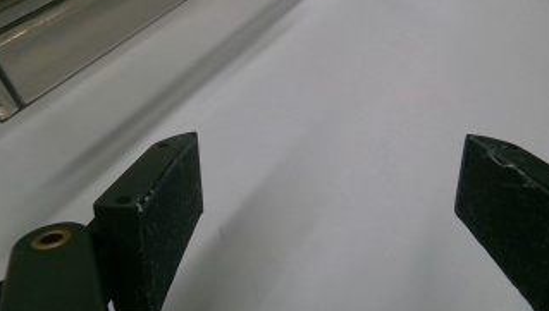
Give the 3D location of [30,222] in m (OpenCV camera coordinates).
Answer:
(-0.084, 0.023, 0.132)

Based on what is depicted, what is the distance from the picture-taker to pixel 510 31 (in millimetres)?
241

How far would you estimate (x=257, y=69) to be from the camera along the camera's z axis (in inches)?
7.18

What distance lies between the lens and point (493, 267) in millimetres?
156

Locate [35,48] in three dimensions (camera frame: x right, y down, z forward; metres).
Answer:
(-0.065, -0.029, 0.104)

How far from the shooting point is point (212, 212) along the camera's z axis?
0.14m

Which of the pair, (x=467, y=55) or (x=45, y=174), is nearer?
(x=45, y=174)

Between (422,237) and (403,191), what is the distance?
0.02 meters

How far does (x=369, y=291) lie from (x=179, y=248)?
0.281 feet

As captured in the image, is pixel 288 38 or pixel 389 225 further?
pixel 288 38

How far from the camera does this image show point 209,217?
0.471ft

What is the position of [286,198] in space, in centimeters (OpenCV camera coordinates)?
(0.5, 1.8, 15.3)

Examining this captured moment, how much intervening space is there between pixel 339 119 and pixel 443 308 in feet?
0.30

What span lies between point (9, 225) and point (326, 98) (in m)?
0.14

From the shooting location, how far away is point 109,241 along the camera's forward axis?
69 millimetres

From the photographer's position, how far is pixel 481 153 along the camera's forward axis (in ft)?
0.28

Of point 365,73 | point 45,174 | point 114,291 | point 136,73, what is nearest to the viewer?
point 114,291

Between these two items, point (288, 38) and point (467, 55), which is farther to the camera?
point (467, 55)

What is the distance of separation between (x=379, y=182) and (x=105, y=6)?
0.12 metres

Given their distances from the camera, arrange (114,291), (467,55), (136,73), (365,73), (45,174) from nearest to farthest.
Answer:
(114,291) → (45,174) → (136,73) → (365,73) → (467,55)

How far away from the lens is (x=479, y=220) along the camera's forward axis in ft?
0.29

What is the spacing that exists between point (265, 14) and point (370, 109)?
0.08 metres

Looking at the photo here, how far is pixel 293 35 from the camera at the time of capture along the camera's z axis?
0.652 feet
